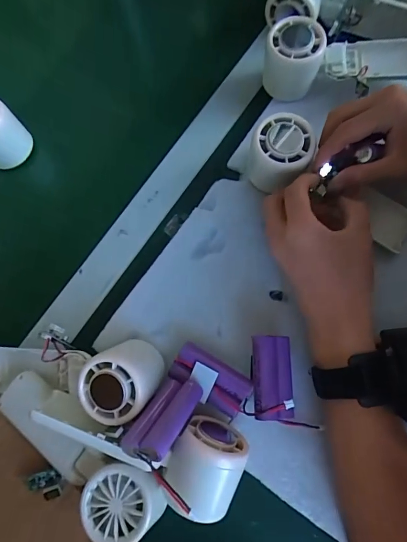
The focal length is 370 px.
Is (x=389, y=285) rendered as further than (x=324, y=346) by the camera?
Yes

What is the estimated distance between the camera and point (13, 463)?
1.089 ft

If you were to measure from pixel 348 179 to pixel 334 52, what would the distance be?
15.1cm

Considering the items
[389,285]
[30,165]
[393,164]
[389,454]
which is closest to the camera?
[389,454]

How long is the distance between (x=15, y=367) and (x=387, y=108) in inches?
15.28

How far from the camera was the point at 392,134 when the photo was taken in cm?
28.7

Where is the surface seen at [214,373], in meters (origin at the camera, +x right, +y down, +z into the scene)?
(0.009, 0.084, 0.302)

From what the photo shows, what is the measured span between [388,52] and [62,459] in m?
0.479

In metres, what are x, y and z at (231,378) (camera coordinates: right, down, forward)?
(0.023, 0.089, 0.304)

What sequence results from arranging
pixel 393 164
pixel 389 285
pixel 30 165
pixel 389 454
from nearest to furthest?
1. pixel 389 454
2. pixel 393 164
3. pixel 389 285
4. pixel 30 165

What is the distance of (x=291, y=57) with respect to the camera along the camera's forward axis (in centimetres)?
34.2

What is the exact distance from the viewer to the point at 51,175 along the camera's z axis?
1.504 ft

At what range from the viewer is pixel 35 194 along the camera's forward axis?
470 mm

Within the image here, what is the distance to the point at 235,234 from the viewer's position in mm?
362

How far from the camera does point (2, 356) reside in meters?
0.337

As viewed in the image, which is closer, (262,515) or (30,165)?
(262,515)

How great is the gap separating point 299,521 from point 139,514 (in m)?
0.133

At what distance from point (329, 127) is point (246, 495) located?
12.48 inches

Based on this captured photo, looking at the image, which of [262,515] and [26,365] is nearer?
[262,515]

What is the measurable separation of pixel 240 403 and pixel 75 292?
7.64 inches

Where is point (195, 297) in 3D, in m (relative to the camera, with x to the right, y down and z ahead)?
(-0.008, 0.025, 0.348)

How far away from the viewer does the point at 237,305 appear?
0.346 m

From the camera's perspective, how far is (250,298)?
0.347m
